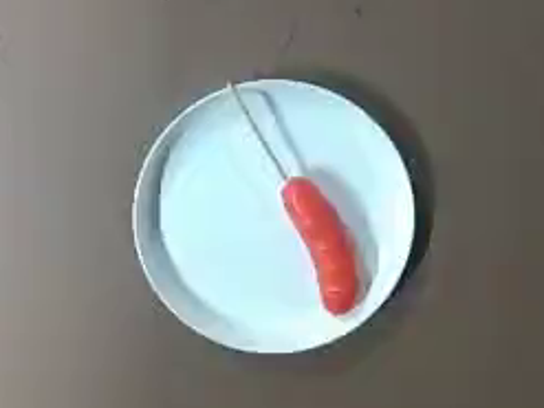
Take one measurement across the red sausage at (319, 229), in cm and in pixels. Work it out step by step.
Real size ≈ 9.2 cm
Edges: (299, 177), (350, 306)
Size in pixels = √((350 − 299)² + (306 − 177)²) = 139 px
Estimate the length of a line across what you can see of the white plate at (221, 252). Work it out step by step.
Real size ≈ 18.4 cm
Edges: (133, 216), (415, 216)
Size in pixels = 415 − 133 = 282 px
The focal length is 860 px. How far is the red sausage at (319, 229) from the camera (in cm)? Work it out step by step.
Depth = focal length × real size ÷ size in pixels = 860 × 9.2 ÷ 139 = 56.9 cm
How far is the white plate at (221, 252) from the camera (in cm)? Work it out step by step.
Depth = focal length × real size ÷ size in pixels = 860 × 18.4 ÷ 282 = 56.1 cm
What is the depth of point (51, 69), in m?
0.57
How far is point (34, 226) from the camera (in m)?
0.59
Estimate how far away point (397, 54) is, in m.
0.55
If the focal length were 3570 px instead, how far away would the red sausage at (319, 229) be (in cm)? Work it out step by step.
Depth = focal length × real size ÷ size in pixels = 3570 × 9.2 ÷ 139 = 236.3 cm
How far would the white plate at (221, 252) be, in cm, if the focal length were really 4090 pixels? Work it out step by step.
Depth = focal length × real size ÷ size in pixels = 4090 × 18.4 ÷ 282 = 266.9 cm
